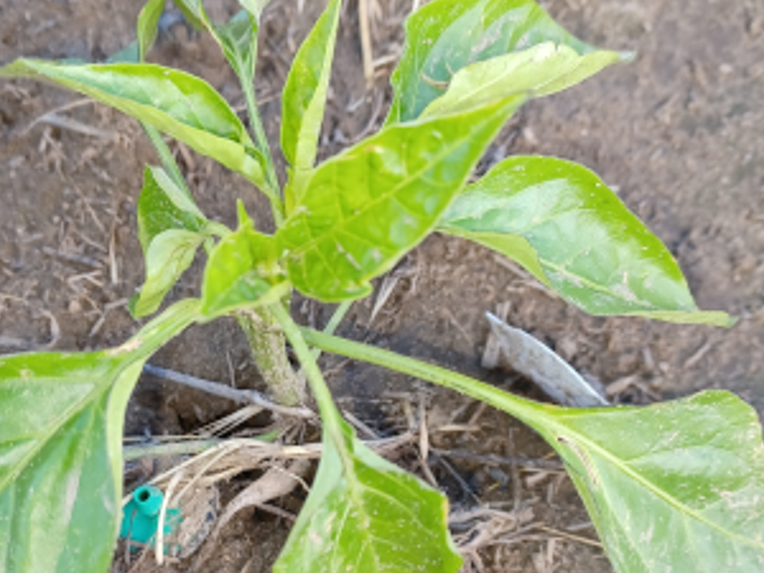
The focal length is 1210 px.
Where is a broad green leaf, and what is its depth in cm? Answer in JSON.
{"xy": [693, 515], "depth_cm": 35.8}
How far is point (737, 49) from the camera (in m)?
0.44
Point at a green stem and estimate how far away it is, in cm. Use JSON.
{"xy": [444, 378], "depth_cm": 36.1}
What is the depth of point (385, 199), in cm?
28.2
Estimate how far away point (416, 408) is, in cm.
40.8
